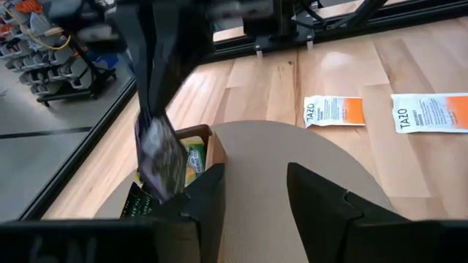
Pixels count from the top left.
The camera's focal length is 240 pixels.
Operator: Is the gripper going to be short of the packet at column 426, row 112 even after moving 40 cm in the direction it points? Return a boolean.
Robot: False
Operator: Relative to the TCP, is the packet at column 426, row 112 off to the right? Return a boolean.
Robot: True
